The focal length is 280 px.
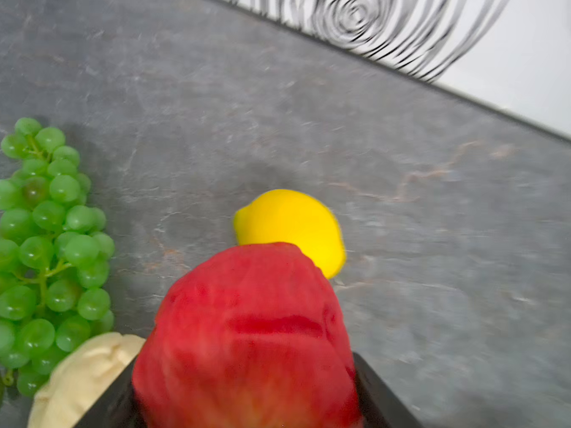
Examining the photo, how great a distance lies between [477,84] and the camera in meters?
0.428

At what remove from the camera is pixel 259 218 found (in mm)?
203

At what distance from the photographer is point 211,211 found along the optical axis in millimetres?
248

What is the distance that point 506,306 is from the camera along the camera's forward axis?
1.034 ft

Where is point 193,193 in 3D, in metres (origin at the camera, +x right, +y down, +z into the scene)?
(-0.085, -0.017, 0.247)

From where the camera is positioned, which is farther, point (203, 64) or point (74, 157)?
point (203, 64)

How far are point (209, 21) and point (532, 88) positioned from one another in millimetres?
432

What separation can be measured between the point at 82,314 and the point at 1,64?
243mm

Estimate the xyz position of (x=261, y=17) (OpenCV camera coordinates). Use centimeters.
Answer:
(-3.3, -23.5, 35.3)

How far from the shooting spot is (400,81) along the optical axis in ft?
1.250

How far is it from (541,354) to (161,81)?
44.8 centimetres

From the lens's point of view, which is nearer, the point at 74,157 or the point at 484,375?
the point at 74,157

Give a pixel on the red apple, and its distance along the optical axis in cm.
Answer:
(247, 331), 7.4 cm

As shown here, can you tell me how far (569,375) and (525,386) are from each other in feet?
0.181

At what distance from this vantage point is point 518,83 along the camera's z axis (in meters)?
0.419

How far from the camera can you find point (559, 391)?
0.302m

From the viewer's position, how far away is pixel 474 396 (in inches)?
10.75

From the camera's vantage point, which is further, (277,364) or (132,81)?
(132,81)
